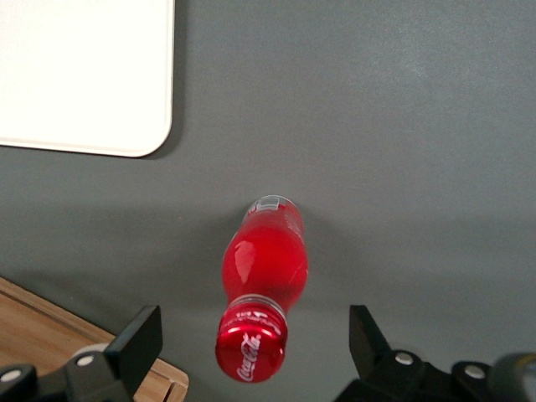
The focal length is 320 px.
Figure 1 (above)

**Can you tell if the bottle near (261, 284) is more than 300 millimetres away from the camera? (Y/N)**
N

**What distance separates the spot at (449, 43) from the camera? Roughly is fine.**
257 millimetres

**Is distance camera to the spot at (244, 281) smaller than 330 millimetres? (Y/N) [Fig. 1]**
Y

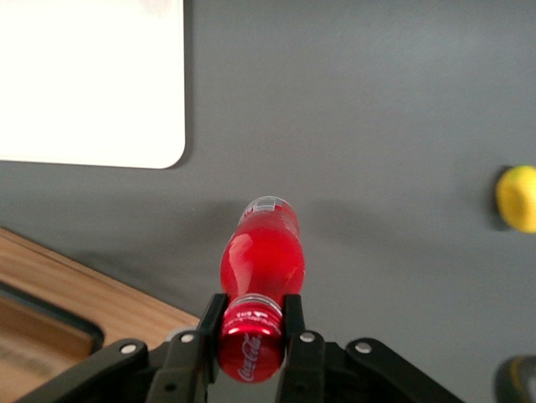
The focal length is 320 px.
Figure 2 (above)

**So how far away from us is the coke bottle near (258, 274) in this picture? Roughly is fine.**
158 millimetres

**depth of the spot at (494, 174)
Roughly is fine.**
406 millimetres

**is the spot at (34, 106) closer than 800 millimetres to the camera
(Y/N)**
Y

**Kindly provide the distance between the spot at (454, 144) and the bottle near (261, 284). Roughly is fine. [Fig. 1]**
219 millimetres

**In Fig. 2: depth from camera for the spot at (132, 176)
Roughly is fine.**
408 millimetres

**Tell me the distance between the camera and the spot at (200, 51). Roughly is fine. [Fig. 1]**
264 millimetres

